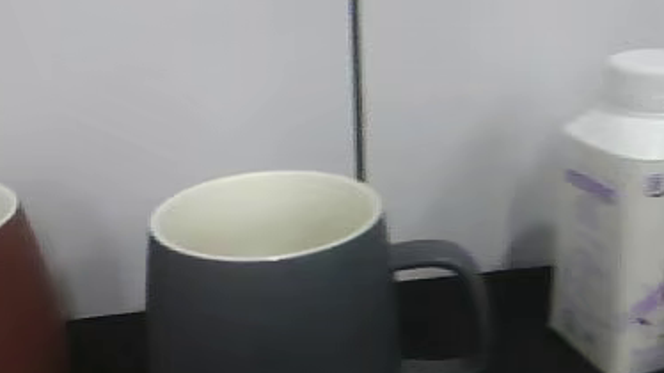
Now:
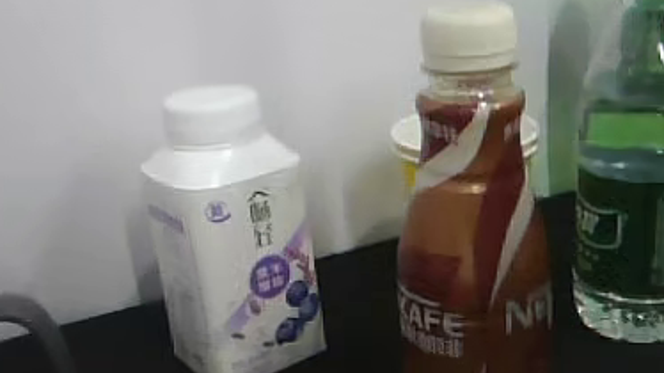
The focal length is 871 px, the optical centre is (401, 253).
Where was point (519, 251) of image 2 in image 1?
out of view
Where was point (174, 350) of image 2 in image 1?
[552, 323]
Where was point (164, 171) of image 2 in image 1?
[597, 135]
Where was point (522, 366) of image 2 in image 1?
out of view
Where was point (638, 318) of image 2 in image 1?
out of view
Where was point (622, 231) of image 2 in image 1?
out of view
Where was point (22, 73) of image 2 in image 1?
[452, 17]
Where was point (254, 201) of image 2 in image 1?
out of view
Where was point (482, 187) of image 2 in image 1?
out of view
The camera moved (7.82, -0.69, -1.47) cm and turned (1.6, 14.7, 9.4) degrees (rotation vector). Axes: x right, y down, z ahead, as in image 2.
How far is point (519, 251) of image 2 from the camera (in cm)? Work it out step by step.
In image 1: out of view, so can't triangulate
Depth by eye ~ 29.9 cm
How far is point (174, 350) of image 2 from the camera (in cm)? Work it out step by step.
In image 1: (552, 323)
Lens distortion: small
Without the rotation = (552, 323) rotated by (-1.6, -14.7, -9.4) degrees = (339, 339)
Shift in x = 339 - 174 = 165 px
Pixels from centre = 339 - 401 = -62 px
Depth = (focal length * move right - pixels from centre * move ahead) / shift = (871 * 7.82 - (-62) * (-1.47)) / 165 = (6811.22 - 91.14) / 165 = 6720.08 / 165 = 40.7 cm
